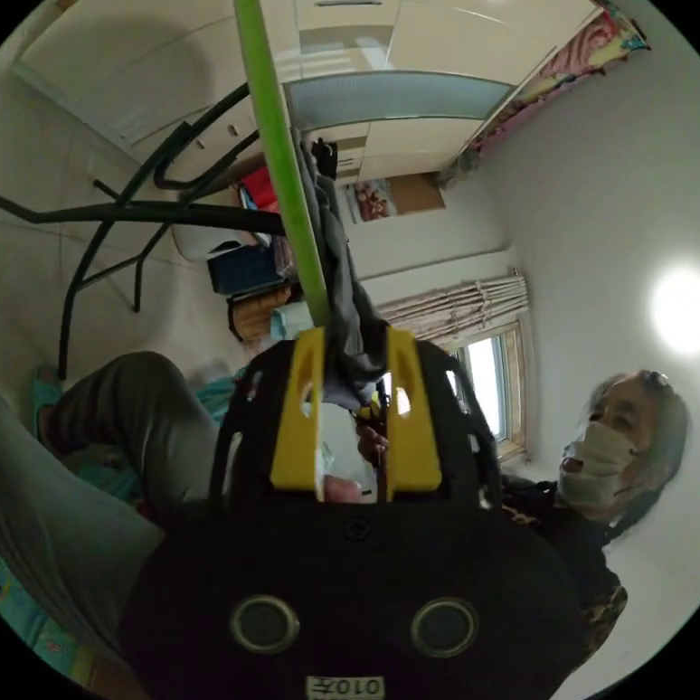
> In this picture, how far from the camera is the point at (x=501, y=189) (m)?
It's roughly 2.492 meters from the lens.
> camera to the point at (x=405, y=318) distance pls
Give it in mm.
I'd say 2544 millimeters.
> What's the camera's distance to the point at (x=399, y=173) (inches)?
Approximately 90.9 inches.
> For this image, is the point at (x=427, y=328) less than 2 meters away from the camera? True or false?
False.
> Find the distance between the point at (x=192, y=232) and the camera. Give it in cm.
135.7 centimeters from the camera.
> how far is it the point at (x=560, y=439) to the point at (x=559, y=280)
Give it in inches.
approx 84.0 inches
